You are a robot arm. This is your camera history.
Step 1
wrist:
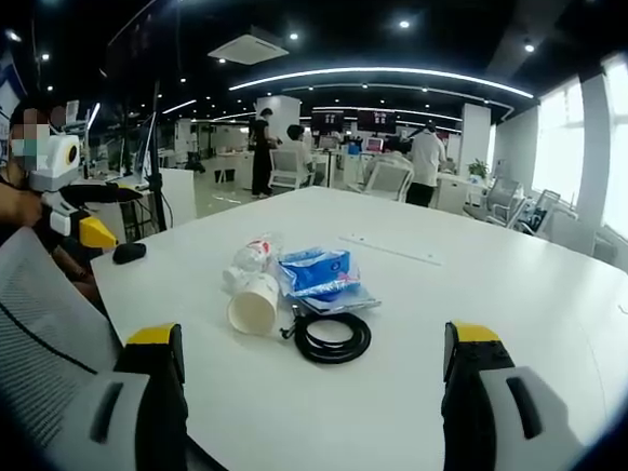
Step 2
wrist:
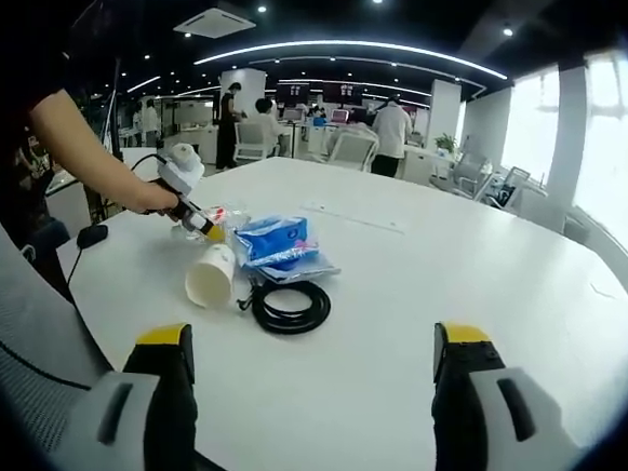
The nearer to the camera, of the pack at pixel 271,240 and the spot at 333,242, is the pack at pixel 271,240.
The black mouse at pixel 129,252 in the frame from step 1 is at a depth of 422 millimeters.
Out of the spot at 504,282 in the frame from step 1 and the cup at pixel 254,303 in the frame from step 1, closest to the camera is the cup at pixel 254,303 in the frame from step 1.
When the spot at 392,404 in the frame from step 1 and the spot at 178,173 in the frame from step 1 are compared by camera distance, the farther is the spot at 178,173 in the frame from step 1.
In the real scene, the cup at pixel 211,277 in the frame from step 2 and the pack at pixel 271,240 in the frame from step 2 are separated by 127 millimeters, point to point.
